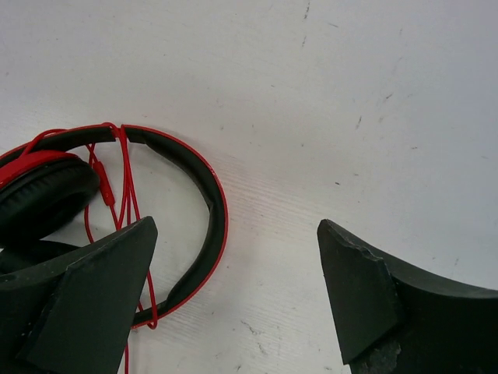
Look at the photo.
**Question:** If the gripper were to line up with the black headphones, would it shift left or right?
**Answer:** left

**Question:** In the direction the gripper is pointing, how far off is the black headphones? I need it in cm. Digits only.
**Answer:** 5.9

